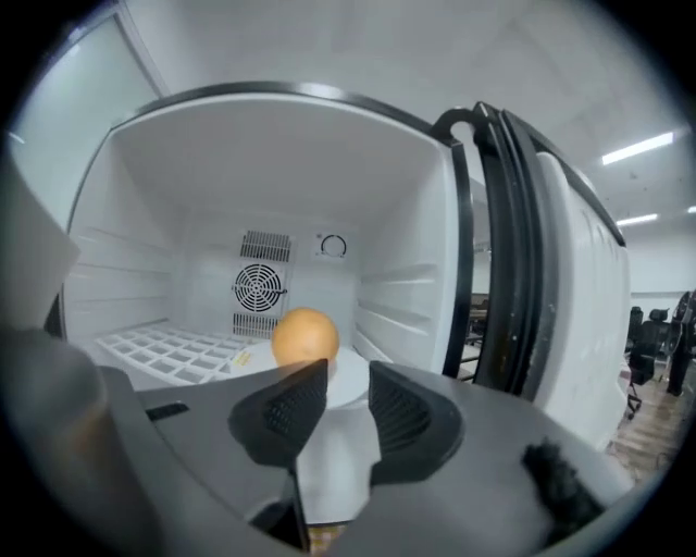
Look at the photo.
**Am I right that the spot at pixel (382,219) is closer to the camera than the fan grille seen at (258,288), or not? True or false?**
true

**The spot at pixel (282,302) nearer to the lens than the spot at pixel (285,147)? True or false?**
false

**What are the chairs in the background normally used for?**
They are normally used for sitting.

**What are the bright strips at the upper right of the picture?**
They are ceiling lights.

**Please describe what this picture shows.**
A gripper with dark, textured fingers is positioned before an open, white-lined compartment resembling a small refrigerator, with a round orange object in front of a fan vent, a white rack and a dial, and office chairs visible in the background.

